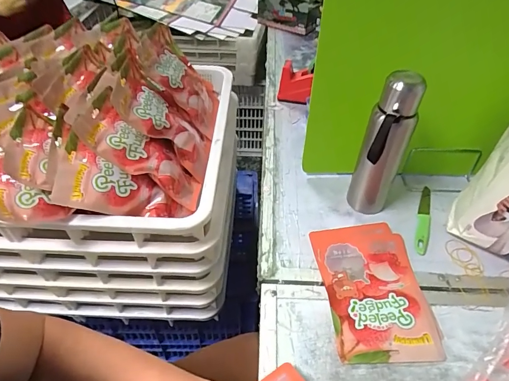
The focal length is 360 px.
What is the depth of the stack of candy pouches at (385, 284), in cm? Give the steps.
Opposite edges: (360, 224), (395, 362)
Real size across the line of sight ≈ 23.9 cm
Apparent size = √((395 − 360)² + (362 − 224)²) = 142 px
Depth = focal length × real size / apparent size = 360 × 23.9 / 142 = 60.6 cm
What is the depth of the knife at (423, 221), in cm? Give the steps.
Opposite edges: (427, 187), (419, 255)
Real size across the line of sight ≈ 13.7 cm
Apparent size = √((427 − 419)² + (255 − 187)²) = 68 px
Depth = focal length × real size / apparent size = 360 × 13.7 / 68 = 72.5 cm
